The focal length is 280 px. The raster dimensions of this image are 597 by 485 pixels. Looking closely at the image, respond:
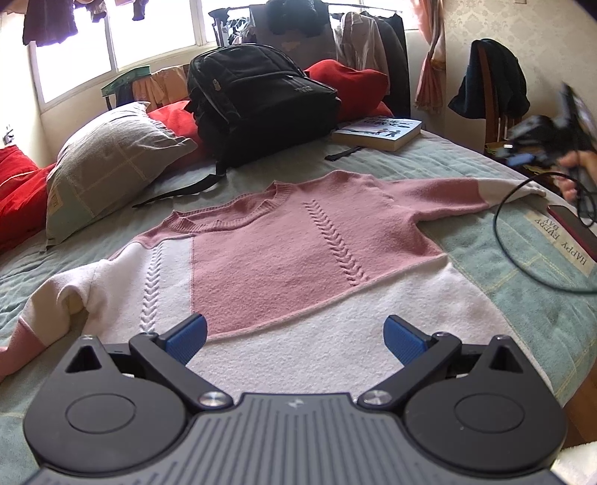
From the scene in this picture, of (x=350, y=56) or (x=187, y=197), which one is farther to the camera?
(x=350, y=56)

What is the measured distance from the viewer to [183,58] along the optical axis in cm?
178.7

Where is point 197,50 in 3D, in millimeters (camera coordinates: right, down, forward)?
(-833, -1713, 1801)

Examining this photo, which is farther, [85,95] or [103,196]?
[85,95]

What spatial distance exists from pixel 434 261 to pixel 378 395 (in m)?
0.252

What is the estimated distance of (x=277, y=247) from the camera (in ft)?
1.097

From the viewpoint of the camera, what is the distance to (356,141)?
667 mm

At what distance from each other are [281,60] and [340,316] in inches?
27.51

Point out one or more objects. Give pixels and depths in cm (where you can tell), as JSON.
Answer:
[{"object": "sweater", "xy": [284, 261], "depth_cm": 31.3}, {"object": "cable", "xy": [496, 231]}, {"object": "book", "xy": [381, 133], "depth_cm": 66.5}, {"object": "pillow", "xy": [108, 164], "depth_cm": 53.2}, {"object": "bed", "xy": [504, 291], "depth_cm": 24.2}, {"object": "backpack", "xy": [258, 101], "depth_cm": 53.6}]

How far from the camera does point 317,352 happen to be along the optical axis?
0.220m

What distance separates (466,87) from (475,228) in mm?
998

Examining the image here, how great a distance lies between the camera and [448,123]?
5.240ft

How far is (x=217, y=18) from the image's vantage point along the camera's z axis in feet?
4.080

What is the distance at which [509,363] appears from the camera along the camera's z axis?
0.069 meters

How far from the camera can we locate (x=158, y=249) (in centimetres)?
37.4

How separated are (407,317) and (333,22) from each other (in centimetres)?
220.9

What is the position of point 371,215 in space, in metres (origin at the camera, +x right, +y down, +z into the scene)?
(0.100, -0.047, 0.357)
